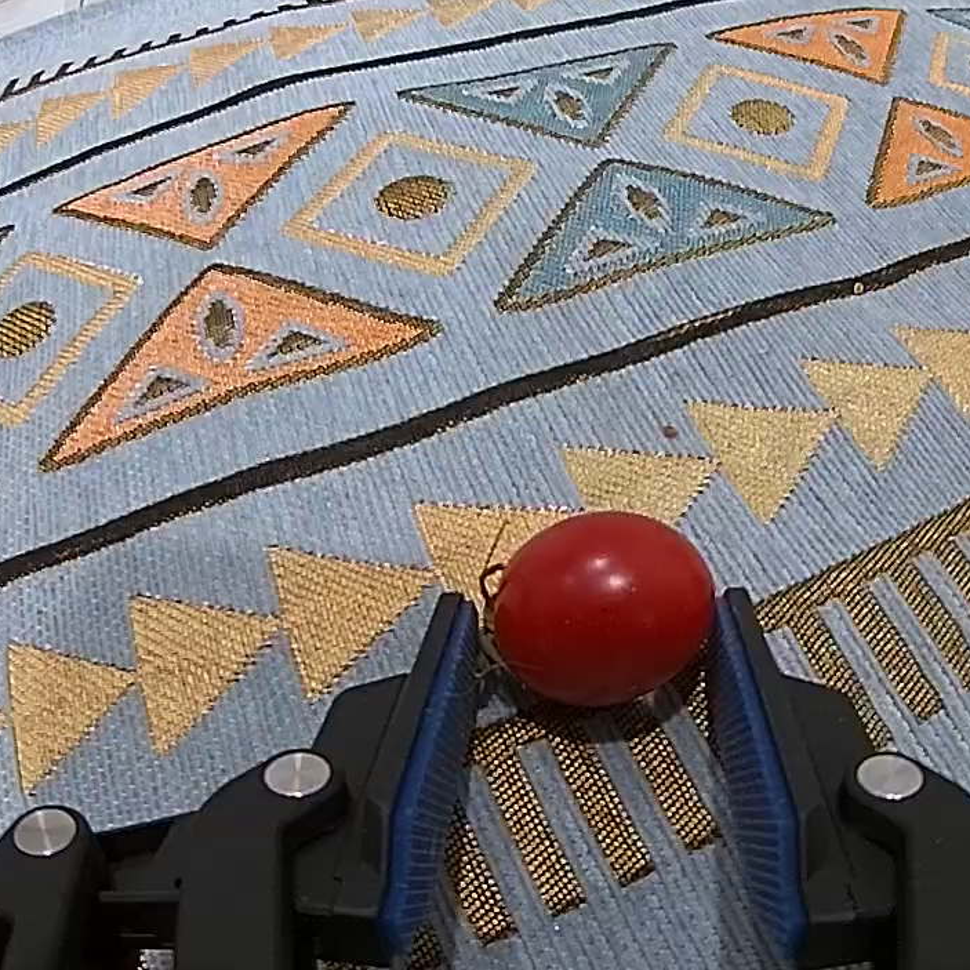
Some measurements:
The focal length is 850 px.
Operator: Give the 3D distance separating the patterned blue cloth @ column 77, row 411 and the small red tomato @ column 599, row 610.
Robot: 11.9 centimeters
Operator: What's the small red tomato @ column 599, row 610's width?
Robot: 3.0 centimeters
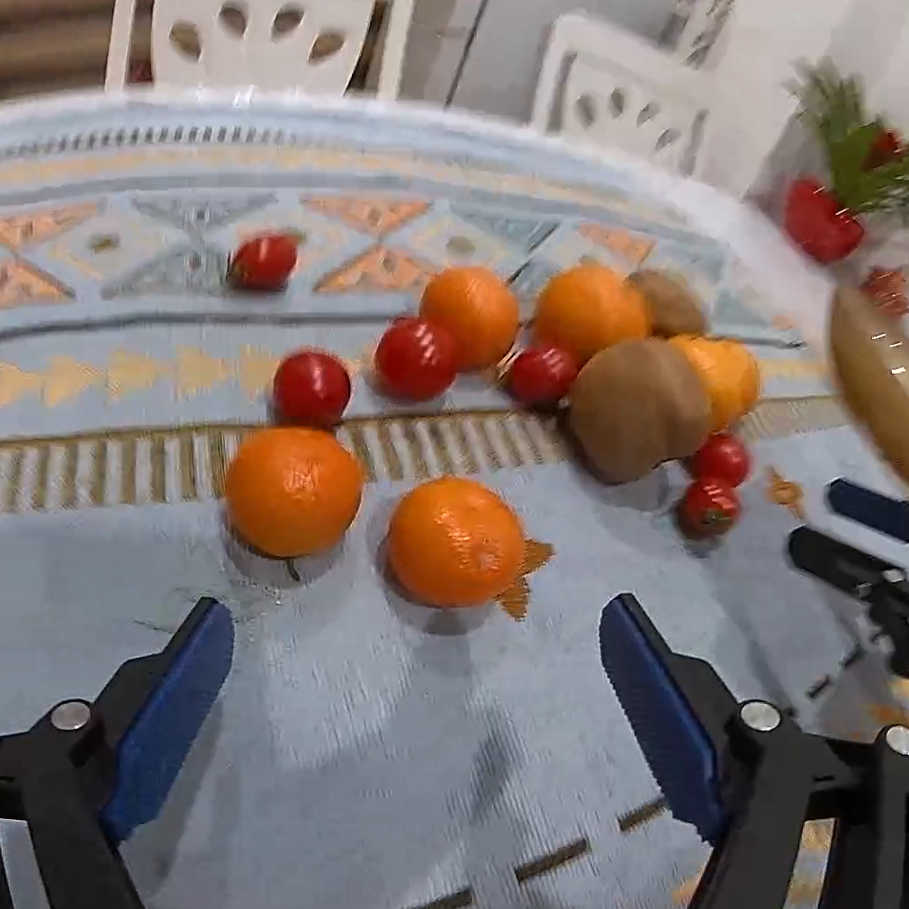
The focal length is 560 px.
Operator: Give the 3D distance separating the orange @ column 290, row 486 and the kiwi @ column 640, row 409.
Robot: 13.8 centimeters
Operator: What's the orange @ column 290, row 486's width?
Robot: 4.0 centimeters
